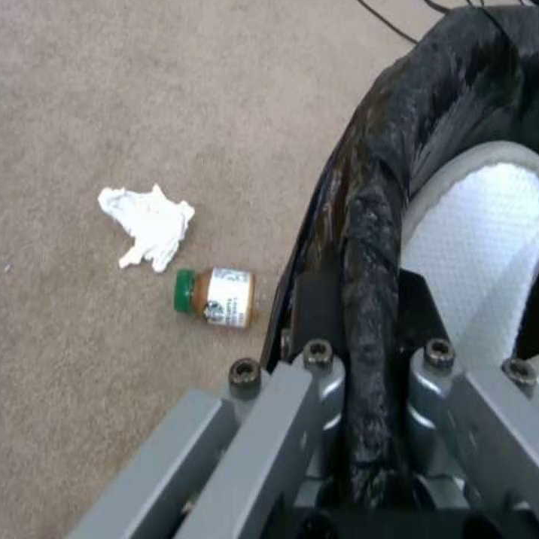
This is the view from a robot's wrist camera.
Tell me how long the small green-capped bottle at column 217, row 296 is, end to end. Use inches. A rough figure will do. 4 in.
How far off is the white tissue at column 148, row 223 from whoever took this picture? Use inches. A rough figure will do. 19 in.
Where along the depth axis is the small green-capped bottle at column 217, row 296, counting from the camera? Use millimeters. 430 mm.
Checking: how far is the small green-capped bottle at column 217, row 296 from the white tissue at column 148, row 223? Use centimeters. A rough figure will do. 13 cm.
